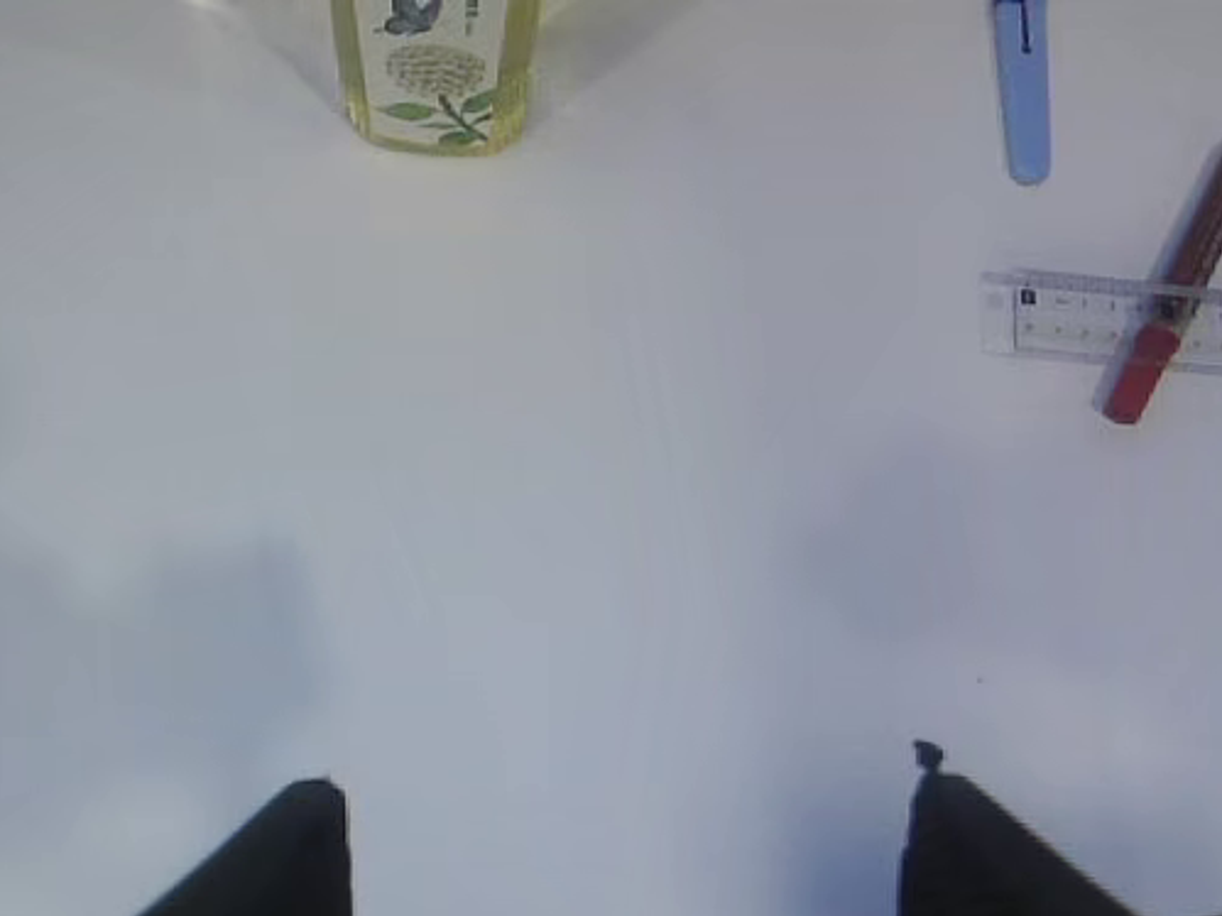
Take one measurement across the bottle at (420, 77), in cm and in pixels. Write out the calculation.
Actual span ≈ 5.7 cm
Edge pixels: (341, 77), (527, 77)
Apparent span = 527 - 341 = 186 px
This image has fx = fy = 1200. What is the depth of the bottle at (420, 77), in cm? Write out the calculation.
Distance from the camera = focal length · actual span / apparent span = 1200 · 5.7 / 186 = 36.8 cm
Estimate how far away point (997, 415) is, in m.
0.411
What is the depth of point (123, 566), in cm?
36.0
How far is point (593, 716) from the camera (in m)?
0.370
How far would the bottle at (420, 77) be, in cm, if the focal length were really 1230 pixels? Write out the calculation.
Distance from the camera = focal length · actual span / apparent span = 1230 · 5.7 / 186 = 37.7 cm
